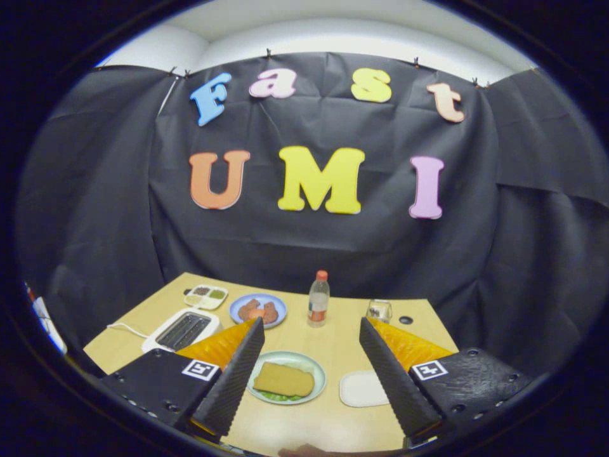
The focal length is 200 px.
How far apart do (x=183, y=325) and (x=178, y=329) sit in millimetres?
18

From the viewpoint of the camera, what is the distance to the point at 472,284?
2.532 feet

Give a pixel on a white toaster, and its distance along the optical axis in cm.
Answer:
[181, 329], 34.0 cm

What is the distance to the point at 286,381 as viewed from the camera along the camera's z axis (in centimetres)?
33.7

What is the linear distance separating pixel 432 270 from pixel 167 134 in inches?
65.79

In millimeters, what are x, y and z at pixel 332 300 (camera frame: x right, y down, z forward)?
(110, 331, 768)

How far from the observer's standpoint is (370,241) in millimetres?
852

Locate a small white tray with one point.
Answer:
(362,388)

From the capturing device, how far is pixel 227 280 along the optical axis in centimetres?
96.1

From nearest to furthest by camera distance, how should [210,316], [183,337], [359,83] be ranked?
[183,337], [210,316], [359,83]

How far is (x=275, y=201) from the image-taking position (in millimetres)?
876

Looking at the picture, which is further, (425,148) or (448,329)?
(448,329)

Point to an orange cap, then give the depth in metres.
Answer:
[322, 275], 0.563 metres

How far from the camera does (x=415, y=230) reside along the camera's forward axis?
31.94 inches

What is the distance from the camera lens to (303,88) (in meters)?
0.750

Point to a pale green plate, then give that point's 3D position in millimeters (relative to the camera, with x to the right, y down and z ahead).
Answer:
(317, 371), at (25, 404, 381)

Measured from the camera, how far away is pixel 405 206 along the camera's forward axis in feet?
2.606

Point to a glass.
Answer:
(379, 310)

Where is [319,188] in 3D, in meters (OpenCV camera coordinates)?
(0.061, -0.194, 0.843)

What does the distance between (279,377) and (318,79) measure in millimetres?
1296

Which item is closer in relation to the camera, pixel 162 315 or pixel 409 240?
pixel 162 315

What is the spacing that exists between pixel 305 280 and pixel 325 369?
21.16 inches
